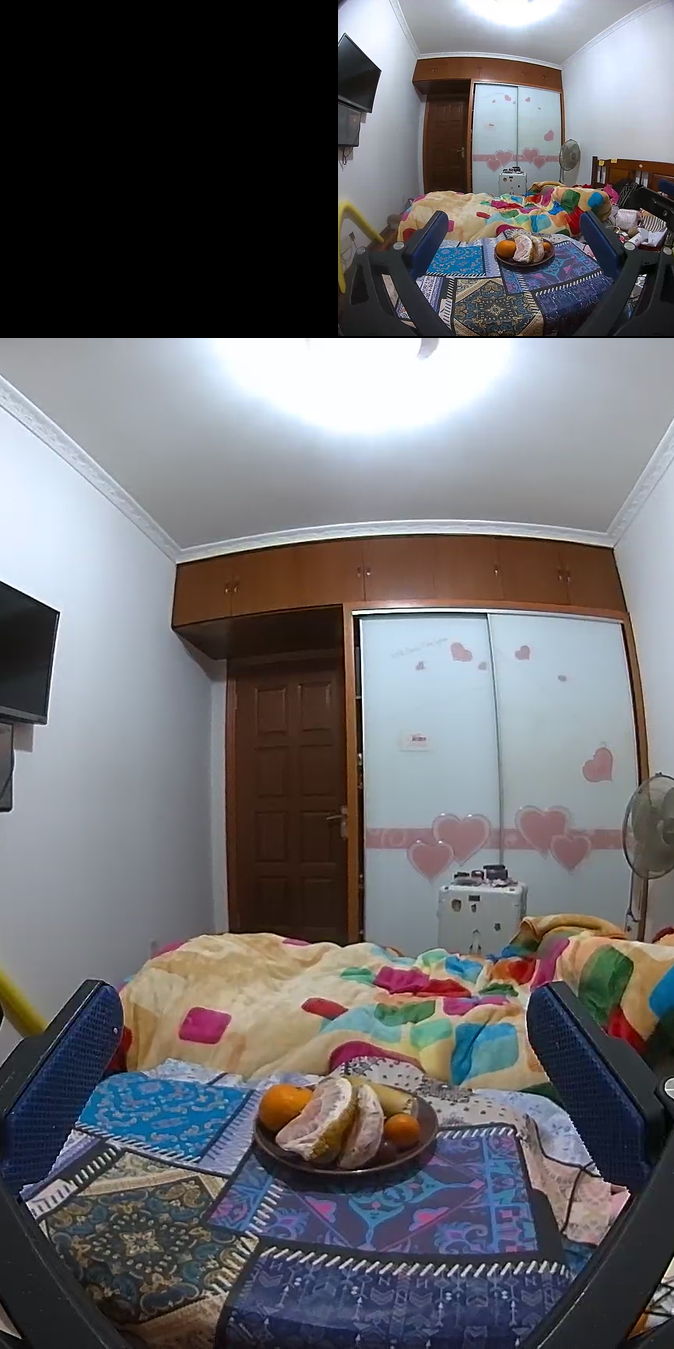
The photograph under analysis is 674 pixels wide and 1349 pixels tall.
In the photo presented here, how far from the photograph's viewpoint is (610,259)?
66 mm

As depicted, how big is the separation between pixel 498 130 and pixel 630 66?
1.992 m

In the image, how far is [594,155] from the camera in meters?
1.790

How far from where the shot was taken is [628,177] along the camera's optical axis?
4.025 ft

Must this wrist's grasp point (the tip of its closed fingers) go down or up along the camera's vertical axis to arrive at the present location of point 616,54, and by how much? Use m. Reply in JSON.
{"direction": "up", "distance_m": 1.347}

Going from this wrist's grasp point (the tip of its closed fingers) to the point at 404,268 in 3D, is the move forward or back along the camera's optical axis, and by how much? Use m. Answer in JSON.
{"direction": "back", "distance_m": 0.078}

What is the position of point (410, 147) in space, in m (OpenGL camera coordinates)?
(-1.580, 0.327, -2.253)

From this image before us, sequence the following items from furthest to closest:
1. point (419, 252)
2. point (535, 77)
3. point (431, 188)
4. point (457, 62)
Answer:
point (431, 188), point (535, 77), point (457, 62), point (419, 252)

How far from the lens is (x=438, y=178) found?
109.66 inches

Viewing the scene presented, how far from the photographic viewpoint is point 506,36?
65.39 inches

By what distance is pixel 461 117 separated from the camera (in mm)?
2766

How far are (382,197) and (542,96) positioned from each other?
2697 mm

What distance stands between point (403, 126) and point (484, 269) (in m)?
2.325

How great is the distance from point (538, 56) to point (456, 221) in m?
2.647

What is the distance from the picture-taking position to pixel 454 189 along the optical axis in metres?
2.838

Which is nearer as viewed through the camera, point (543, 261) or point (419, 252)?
point (419, 252)

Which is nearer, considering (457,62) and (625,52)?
(625,52)

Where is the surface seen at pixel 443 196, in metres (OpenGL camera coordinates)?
(-0.428, -0.189, -1.006)

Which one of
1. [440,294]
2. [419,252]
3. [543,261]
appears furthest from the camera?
[543,261]

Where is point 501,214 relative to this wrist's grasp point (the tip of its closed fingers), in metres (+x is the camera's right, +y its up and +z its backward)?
(-0.036, -0.250, -0.798)

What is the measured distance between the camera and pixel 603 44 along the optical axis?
4.184 ft

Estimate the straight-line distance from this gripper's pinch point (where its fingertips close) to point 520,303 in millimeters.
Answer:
287

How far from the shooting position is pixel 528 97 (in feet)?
7.750

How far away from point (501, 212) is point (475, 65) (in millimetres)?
2277

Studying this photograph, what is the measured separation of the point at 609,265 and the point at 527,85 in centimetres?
266.8

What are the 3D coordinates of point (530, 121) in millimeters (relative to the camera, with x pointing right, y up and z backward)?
(379, 724, -2405)

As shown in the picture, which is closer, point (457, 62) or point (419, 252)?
point (419, 252)
